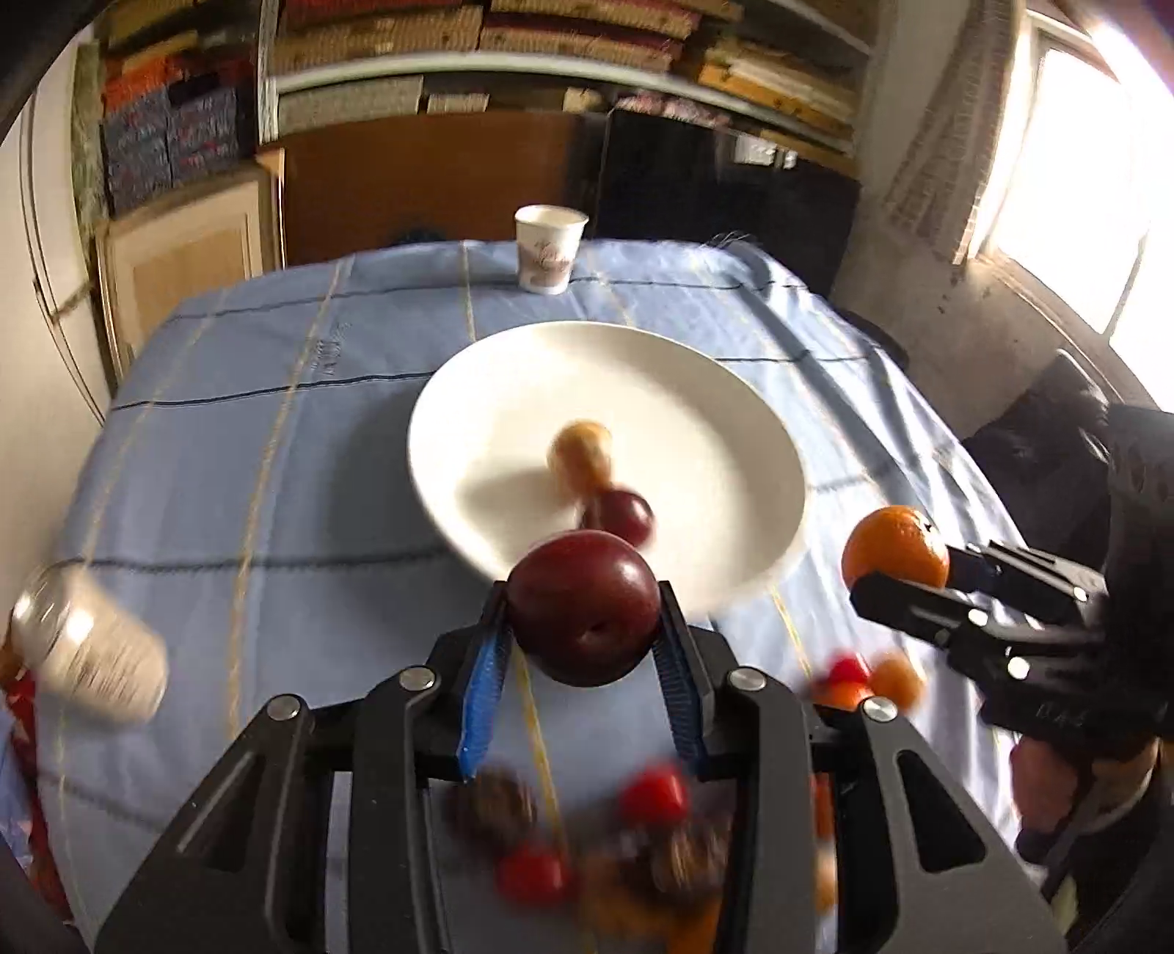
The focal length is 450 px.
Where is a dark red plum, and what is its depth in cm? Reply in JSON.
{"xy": [584, 606], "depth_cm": 9.6}
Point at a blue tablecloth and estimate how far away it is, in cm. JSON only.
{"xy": [257, 382], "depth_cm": 30.9}
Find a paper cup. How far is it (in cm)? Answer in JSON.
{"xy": [551, 246], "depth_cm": 41.0}
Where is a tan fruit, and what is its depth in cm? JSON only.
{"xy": [582, 448], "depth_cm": 24.3}
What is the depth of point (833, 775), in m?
0.063
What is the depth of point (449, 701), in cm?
7.5
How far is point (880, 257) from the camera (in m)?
1.222
